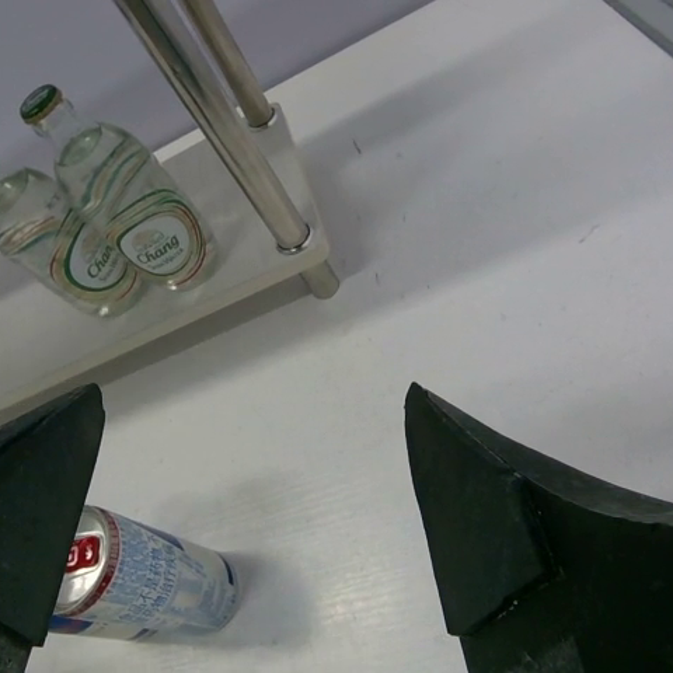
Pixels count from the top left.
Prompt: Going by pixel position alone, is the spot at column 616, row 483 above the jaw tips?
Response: No.

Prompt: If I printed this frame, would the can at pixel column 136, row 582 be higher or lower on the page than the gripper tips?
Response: The can at pixel column 136, row 582 is lower in the frame.

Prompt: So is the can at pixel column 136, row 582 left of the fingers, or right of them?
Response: It's left for the can at pixel column 136, row 582.

